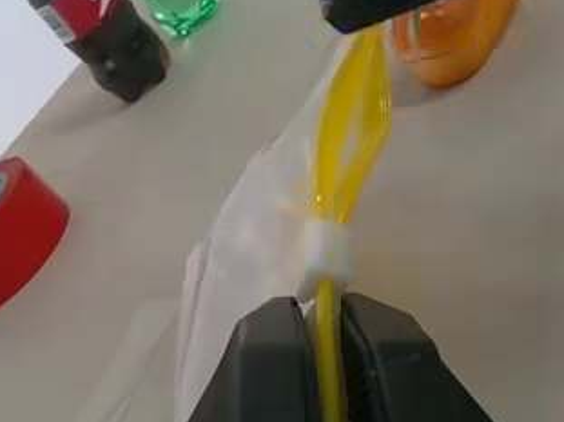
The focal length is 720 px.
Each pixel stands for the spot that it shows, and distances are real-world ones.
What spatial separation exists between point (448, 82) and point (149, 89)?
289 millimetres

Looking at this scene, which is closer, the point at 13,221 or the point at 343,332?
the point at 343,332

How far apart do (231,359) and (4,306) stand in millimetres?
383

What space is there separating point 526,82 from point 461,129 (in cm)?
3.1

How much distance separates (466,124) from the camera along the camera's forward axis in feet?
0.939

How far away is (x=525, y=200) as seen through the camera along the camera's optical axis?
238 mm

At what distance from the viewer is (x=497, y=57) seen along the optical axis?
1.012 feet

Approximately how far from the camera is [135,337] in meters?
0.311

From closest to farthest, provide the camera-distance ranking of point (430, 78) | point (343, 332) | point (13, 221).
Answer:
point (343, 332) → point (430, 78) → point (13, 221)

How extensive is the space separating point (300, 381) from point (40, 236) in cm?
39.1

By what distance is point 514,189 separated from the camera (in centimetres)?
24.5

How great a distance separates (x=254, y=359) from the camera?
0.075 m

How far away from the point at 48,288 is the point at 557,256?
29.0 cm

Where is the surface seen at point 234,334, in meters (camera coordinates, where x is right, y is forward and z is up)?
(-0.005, 0.081, -0.014)

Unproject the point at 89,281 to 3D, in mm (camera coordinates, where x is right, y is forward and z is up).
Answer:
(-104, 380, -39)

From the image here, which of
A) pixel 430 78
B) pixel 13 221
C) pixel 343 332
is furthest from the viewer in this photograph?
pixel 13 221

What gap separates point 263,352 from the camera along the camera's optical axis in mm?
77

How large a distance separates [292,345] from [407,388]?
0.014 meters

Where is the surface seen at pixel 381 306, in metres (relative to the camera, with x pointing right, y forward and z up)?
(0.012, 0.088, -0.012)

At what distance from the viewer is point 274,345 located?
0.255 feet

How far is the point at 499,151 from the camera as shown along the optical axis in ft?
0.863

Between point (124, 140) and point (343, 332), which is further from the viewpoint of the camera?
point (124, 140)
